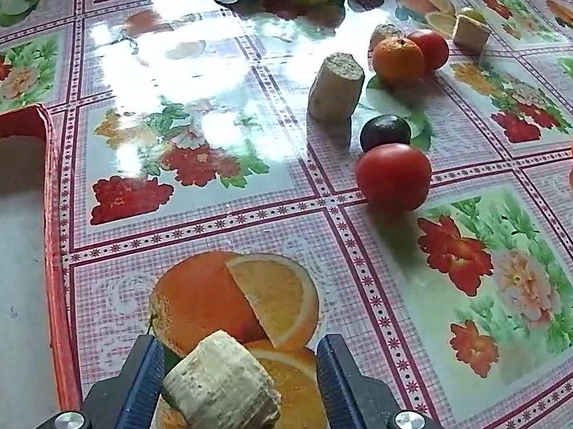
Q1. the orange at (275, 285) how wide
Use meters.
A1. Around 0.027 meters across.

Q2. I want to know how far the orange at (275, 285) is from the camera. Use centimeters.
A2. Somewhere near 15.9 centimeters.

